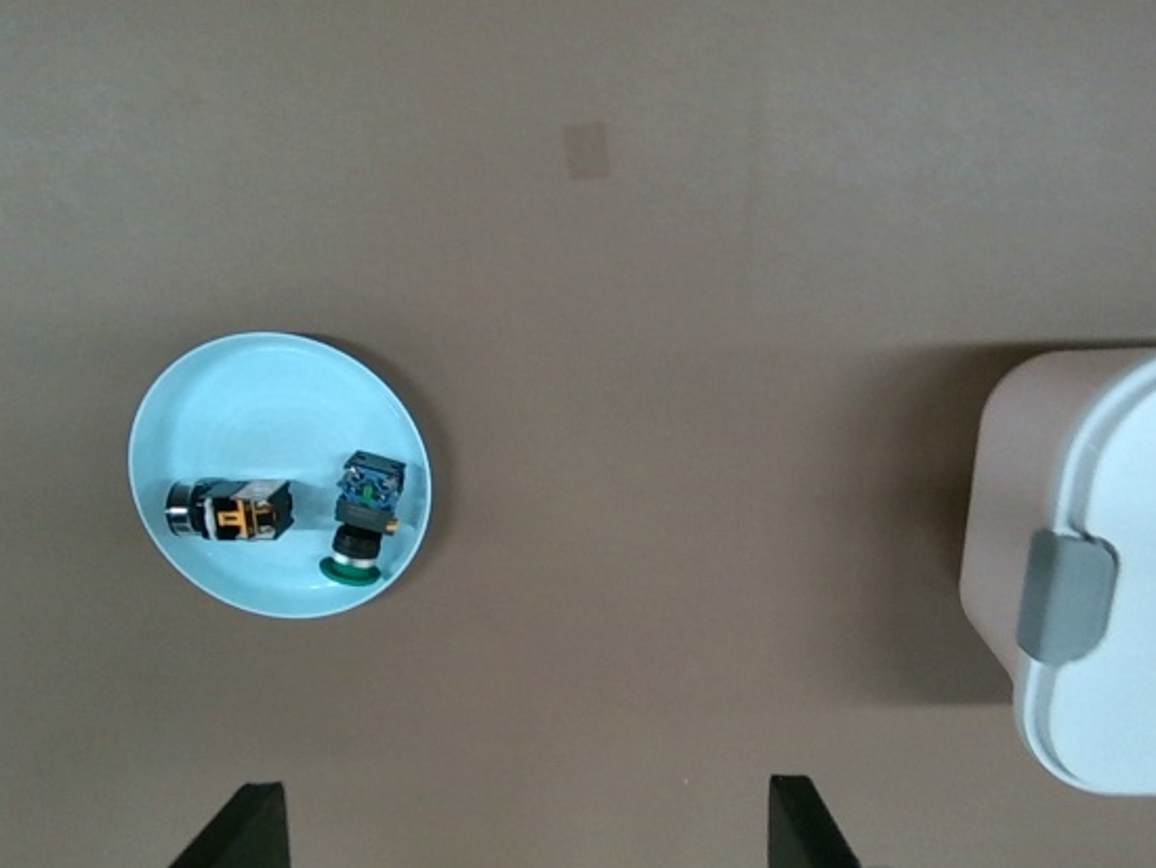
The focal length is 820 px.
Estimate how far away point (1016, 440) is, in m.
0.433
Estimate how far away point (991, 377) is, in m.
0.505
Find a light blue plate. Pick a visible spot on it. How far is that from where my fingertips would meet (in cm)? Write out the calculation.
Where the fingertips would meet: pixel (533, 794), depth ≈ 16.4 cm
Light blue plate: pixel (253, 404), depth ≈ 50.4 cm
Ahead = object depth - fingertip depth = 50.4 - 16.4 = 34.0 cm
Right of the fingertips ≈ -19.6 cm
Down from the fingertips ≈ -11.3 cm
Distance = √(ahead² + right² + down²) = √(34.0² + (-19.6)² + (-11.3)²) = 40.8 cm
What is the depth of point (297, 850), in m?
0.610
